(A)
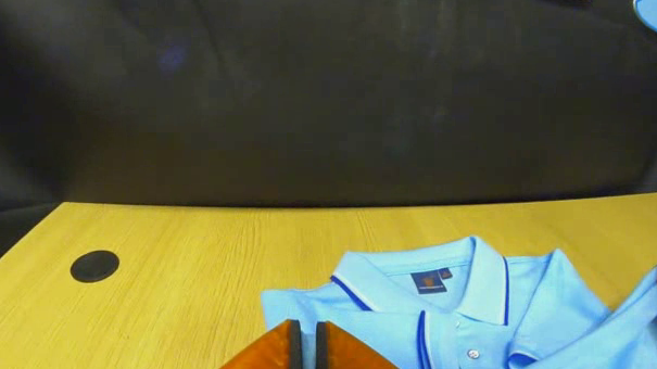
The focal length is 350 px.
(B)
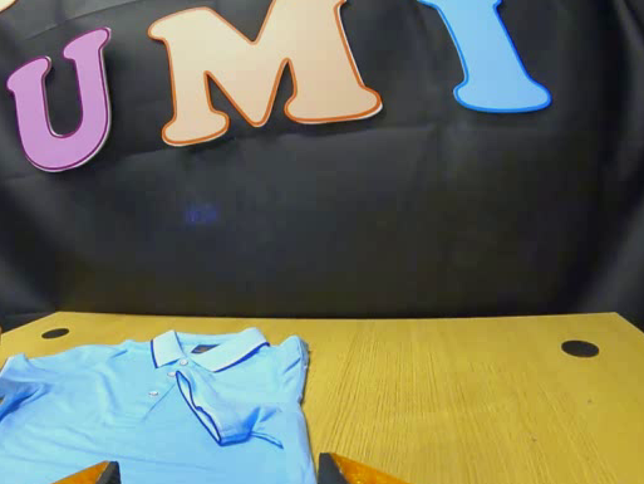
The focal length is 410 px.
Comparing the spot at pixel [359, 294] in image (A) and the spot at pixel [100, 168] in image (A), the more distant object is the spot at pixel [100, 168] in image (A).
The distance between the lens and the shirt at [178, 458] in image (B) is 278 mm.
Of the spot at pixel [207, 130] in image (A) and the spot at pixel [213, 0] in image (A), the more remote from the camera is the spot at pixel [207, 130] in image (A).
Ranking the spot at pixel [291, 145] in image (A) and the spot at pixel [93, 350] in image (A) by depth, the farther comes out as the spot at pixel [291, 145] in image (A).
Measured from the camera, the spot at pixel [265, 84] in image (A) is 316 mm away.
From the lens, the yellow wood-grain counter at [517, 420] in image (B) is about 313 mm away.
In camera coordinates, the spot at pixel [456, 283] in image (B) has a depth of 618 mm.
